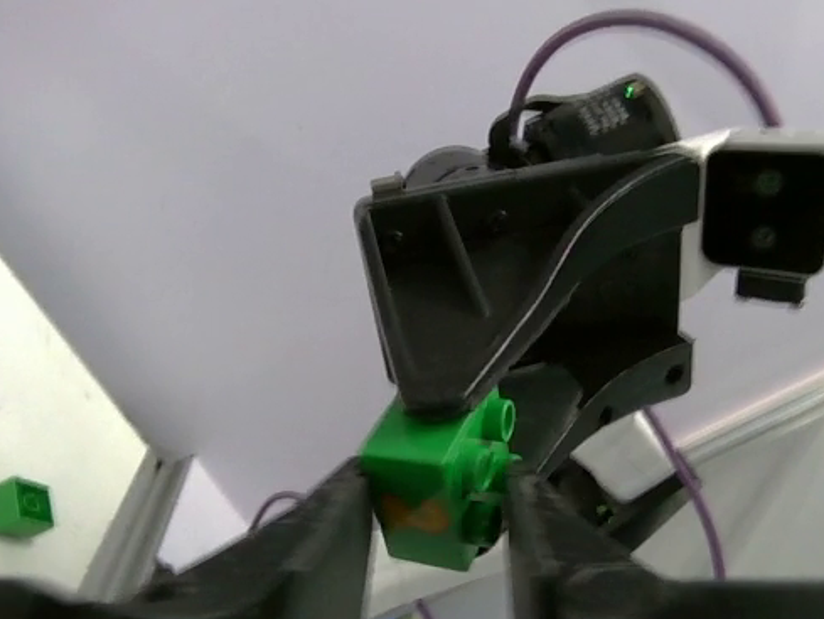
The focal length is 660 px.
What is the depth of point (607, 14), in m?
0.630
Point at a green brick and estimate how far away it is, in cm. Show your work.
Position in the image: (16, 505)
Edges: (19, 478), (19, 537)
Size in pixels = 537 - 478 = 59 px
Real size ≈ 3.9 cm
Distance from the camera = focal length * real size / size in pixels = 660 * 3.9 / 59 = 43.6 cm
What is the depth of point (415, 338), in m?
0.158
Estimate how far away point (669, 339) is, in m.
0.220
